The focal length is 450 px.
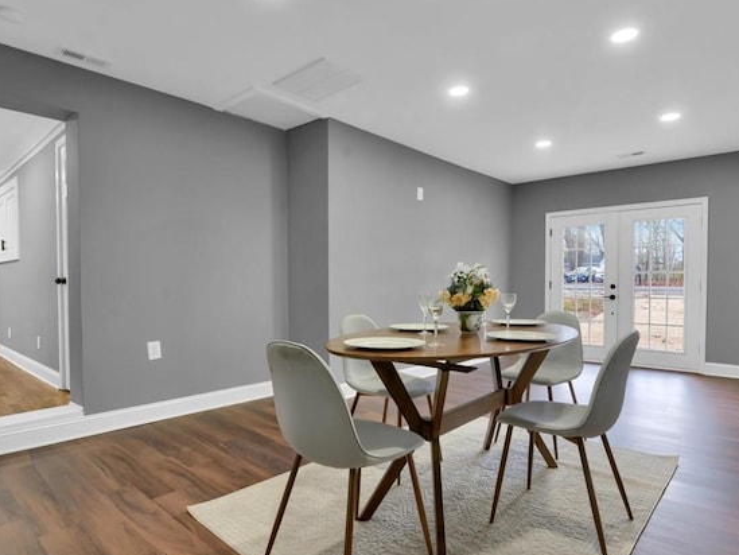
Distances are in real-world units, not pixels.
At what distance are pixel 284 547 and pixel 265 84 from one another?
2.99 metres

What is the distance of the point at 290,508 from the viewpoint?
2.02 meters

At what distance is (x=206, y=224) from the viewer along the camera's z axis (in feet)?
12.4

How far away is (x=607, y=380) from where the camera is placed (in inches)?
65.0

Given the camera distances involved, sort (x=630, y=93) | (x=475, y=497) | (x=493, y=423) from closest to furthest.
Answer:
1. (x=475, y=497)
2. (x=493, y=423)
3. (x=630, y=93)

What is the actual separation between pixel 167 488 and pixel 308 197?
8.66ft

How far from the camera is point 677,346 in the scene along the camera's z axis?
5.22m

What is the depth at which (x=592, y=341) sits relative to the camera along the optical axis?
19.2ft

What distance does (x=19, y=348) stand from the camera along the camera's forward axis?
17.6ft

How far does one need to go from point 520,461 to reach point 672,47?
265cm

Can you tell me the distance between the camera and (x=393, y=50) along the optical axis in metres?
2.81

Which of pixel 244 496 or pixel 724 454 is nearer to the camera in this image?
pixel 244 496

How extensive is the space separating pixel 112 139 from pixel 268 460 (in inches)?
98.2

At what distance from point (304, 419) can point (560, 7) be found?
7.84 feet

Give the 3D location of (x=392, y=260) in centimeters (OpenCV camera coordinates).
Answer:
(24, -17, 459)

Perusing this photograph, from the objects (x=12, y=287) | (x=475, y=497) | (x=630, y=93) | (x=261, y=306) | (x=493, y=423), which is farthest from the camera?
(x=12, y=287)

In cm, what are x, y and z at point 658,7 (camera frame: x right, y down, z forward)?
(150, -139, 233)

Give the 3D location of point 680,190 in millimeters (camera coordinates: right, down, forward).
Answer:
(3672, -1020, 5213)

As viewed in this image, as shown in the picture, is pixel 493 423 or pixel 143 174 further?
pixel 143 174

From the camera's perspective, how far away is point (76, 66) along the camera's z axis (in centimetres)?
311

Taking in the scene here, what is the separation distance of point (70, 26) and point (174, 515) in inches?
105

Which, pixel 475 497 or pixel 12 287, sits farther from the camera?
pixel 12 287

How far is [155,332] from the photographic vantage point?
346 cm
